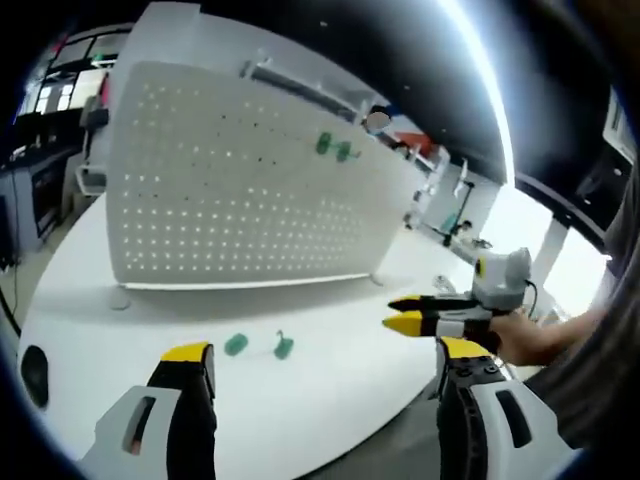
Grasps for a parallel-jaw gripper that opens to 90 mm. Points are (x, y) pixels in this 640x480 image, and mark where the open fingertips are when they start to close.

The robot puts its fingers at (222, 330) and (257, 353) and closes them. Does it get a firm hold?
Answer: Yes

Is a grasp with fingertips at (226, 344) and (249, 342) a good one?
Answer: No

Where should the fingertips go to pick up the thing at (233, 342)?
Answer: [[229, 336], [247, 350]]

